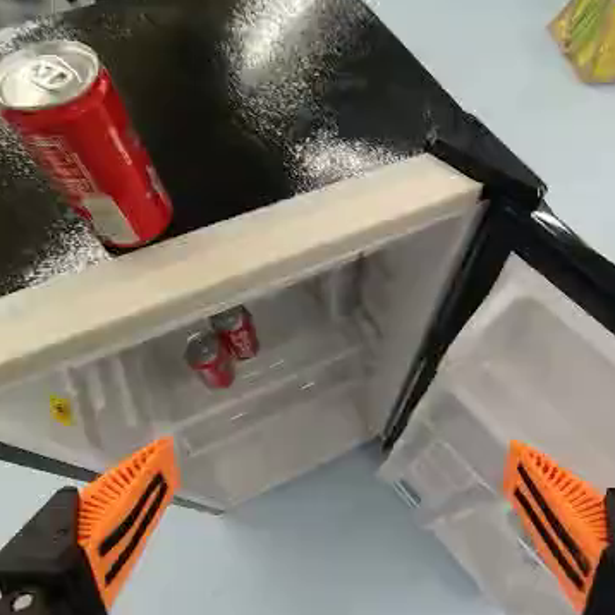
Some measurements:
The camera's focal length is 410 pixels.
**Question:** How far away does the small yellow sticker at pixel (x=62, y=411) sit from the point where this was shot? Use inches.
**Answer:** 15.6

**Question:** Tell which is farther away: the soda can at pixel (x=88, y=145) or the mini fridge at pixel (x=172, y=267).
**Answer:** mini fridge

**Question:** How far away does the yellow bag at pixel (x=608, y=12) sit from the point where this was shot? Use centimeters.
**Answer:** 147.6

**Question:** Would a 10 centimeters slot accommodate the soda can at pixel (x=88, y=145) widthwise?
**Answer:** yes

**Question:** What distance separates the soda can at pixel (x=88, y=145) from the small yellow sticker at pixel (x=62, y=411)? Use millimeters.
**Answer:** 278

